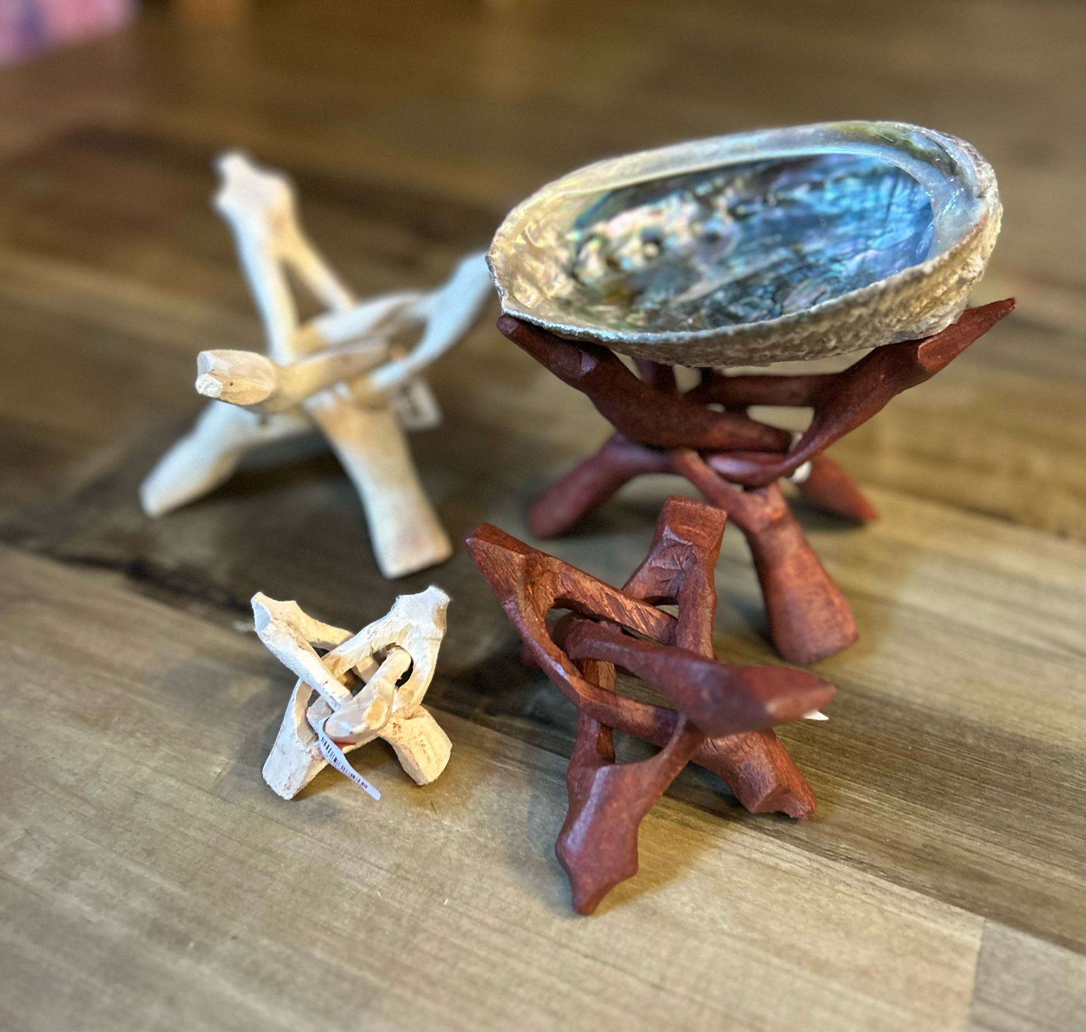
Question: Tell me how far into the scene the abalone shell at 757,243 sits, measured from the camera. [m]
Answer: Looks like 0.479 meters.

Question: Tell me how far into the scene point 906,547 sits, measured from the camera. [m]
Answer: Looks like 0.524 meters.

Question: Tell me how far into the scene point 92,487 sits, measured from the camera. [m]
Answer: Looks like 0.549 meters.

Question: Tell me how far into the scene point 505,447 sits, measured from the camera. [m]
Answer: Looks like 0.573 meters.

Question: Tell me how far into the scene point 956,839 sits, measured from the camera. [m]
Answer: Looks like 0.430 meters.

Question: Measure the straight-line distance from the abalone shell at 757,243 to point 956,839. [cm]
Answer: Around 18.0 centimeters, point to point.

